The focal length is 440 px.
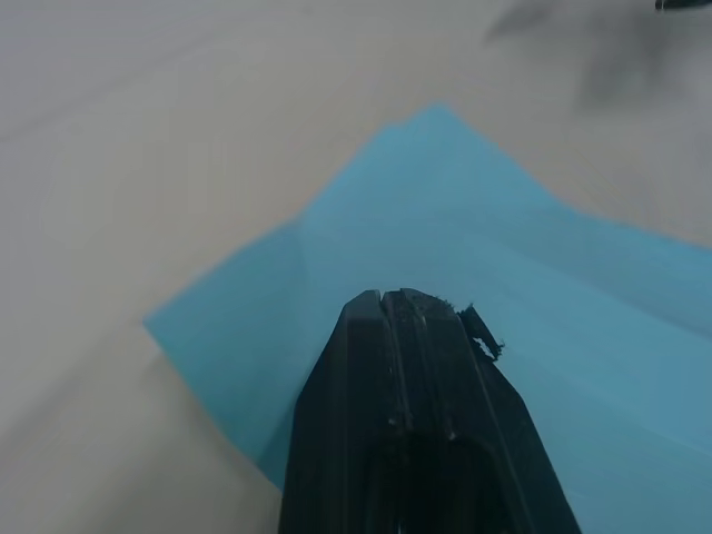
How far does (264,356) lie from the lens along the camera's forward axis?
0.090m

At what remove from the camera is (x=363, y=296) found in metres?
0.085

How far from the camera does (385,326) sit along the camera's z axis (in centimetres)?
6.9

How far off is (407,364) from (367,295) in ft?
0.081

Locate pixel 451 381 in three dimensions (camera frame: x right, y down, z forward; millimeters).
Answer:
(13, 16, 61)

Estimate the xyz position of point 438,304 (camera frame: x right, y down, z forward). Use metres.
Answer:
(0.014, 0.007, 0.077)

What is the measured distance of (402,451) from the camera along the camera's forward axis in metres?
0.055

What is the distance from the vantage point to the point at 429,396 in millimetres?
59

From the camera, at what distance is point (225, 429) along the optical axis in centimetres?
8.2

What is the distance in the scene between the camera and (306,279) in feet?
0.354

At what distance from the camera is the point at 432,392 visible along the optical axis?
5.9 centimetres

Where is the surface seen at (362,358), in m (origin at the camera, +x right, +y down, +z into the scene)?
(0.001, 0.013, 0.064)

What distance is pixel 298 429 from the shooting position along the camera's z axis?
2.47 inches
